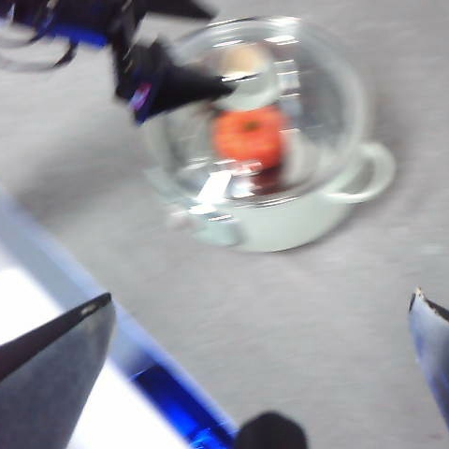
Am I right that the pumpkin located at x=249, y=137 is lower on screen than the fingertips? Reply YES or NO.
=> NO.
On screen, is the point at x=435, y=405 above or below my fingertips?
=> In the image, the point at x=435, y=405 is below the fingertips.
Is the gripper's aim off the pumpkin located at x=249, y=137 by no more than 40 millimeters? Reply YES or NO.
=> YES.
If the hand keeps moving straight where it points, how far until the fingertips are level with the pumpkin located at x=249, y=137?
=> 34.5 centimeters along the approach axis.
